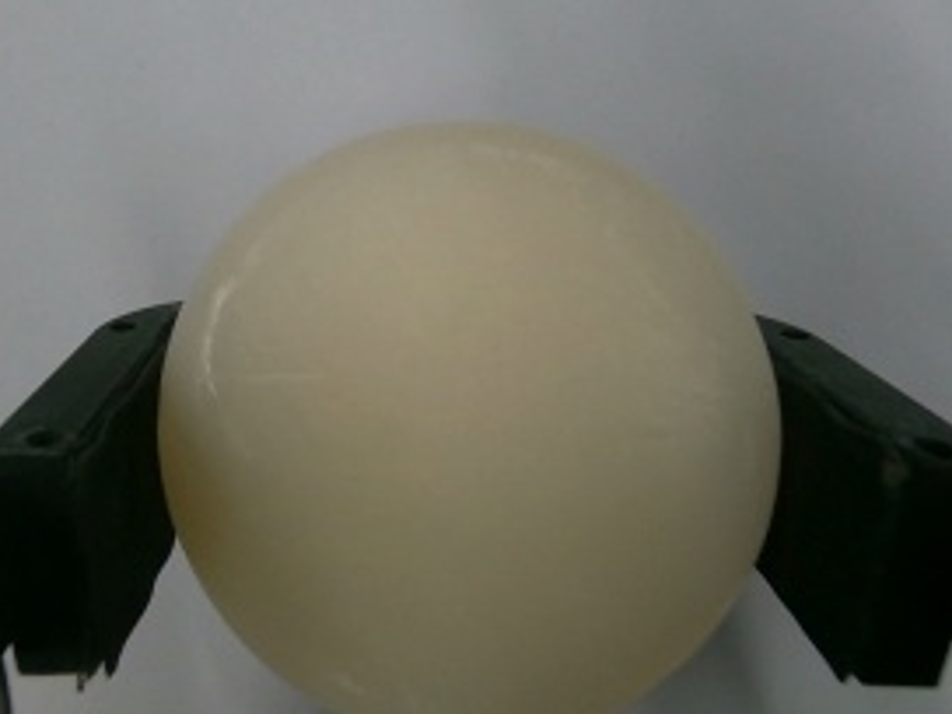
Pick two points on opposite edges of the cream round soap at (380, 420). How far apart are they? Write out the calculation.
True span ≈ 6.1 cm
Opposite edges: (162, 420), (775, 420)
Apparent span = 775 - 162 = 613 px
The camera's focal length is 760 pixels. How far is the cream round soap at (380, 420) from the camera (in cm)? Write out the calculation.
Distance from the camera = focal length * true span / apparent span = 760 * 6.1 / 613 = 7.6 cm
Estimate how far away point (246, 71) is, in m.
0.114
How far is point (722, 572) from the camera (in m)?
0.074
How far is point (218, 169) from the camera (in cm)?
11.3
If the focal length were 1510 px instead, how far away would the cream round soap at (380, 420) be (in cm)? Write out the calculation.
Distance from the camera = focal length * true span / apparent span = 1510 * 6.1 / 613 = 15.0 cm
